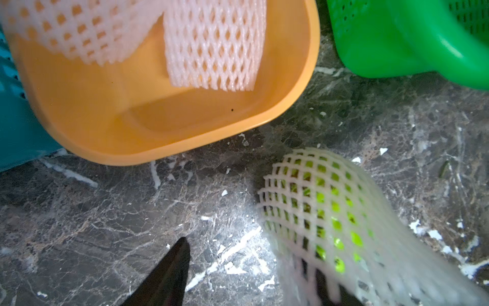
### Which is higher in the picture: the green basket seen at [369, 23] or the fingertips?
the green basket seen at [369, 23]

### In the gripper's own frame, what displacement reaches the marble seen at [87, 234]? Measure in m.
left: 0.142 m, down: 0.050 m and forward: 0.046 m

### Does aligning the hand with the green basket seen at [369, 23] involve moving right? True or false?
true

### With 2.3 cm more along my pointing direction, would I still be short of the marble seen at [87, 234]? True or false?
true

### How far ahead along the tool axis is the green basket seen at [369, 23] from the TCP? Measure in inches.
approximately 2.7 in

